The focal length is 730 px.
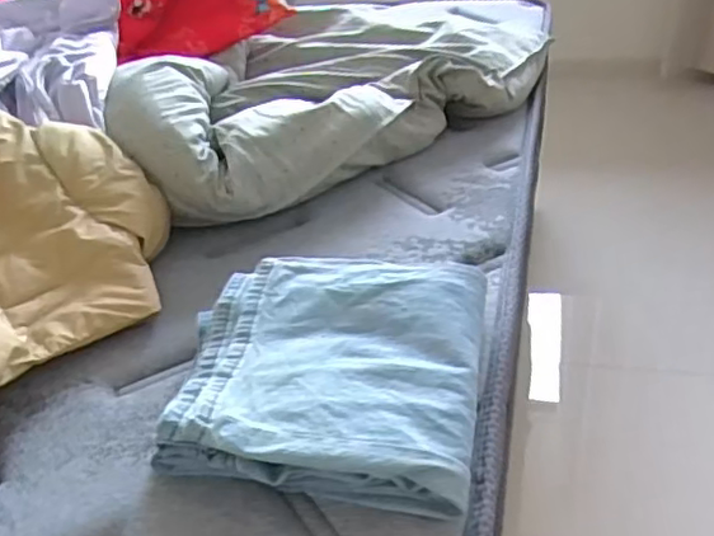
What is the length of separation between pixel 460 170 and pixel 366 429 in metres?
0.50

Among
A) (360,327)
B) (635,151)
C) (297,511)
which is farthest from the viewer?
(635,151)

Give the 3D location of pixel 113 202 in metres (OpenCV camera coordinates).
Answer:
(-0.268, -0.072, 0.798)

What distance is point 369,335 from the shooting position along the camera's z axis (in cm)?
62.9

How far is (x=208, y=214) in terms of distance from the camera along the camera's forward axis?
0.84m

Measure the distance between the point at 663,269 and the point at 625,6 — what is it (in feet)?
2.79

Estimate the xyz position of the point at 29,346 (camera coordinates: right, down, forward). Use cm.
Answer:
(-30.4, 7.2, 66.7)

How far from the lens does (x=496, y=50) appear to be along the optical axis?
1.14 m

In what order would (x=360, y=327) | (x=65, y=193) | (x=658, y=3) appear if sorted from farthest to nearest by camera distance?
(x=658, y=3) > (x=65, y=193) > (x=360, y=327)

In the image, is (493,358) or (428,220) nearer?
(493,358)

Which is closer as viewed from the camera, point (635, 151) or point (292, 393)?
point (292, 393)

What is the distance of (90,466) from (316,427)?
20.8 cm

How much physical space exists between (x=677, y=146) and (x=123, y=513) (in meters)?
2.27

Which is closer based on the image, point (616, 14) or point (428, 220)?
point (428, 220)

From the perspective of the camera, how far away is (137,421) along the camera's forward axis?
25.05 inches

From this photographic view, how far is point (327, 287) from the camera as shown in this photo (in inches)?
26.35

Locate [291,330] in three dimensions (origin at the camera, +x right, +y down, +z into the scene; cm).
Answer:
(-5.7, 5.5, 63.5)

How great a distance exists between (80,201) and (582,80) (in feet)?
6.79

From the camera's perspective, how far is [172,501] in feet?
1.81

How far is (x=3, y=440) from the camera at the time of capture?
642 mm

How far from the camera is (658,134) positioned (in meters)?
2.41

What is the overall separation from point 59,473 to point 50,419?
7.0cm

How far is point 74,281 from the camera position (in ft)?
2.44
